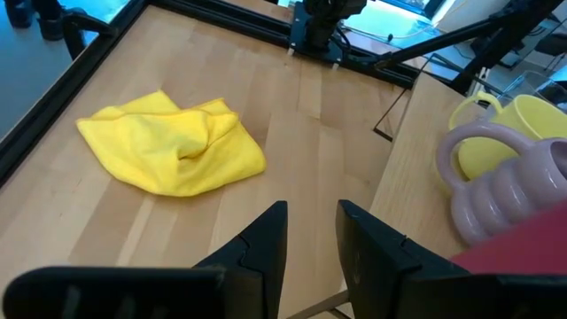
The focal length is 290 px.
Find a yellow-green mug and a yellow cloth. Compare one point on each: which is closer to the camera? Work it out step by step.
Yellow-green mug: pixel (475, 158), depth ≈ 30.5 cm
Yellow cloth: pixel (175, 151), depth ≈ 34.8 cm
Comparison: 30.5 < 34.8
Answer: yellow-green mug
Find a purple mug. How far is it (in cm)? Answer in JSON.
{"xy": [520, 189], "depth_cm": 23.1}
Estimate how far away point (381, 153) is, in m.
0.547
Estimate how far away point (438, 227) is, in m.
0.289
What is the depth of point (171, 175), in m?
0.346
